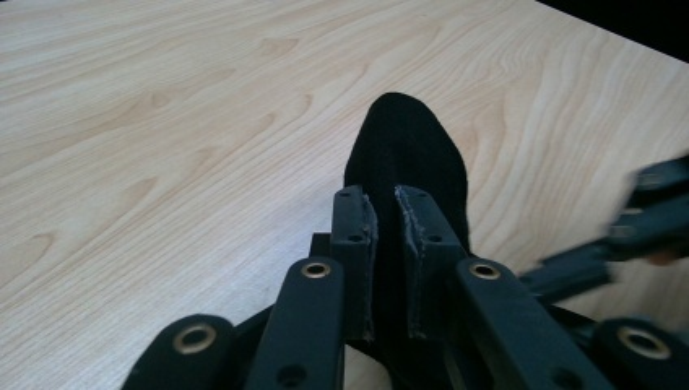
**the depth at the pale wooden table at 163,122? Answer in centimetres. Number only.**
21.7

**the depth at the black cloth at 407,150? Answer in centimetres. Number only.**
14.3

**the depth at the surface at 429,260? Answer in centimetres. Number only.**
7.7

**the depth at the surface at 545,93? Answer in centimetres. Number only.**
29.1

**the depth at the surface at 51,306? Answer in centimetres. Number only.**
14.4

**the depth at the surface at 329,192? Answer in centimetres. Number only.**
19.9

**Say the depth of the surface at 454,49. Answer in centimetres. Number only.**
31.8

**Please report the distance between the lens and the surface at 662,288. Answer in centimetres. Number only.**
18.5

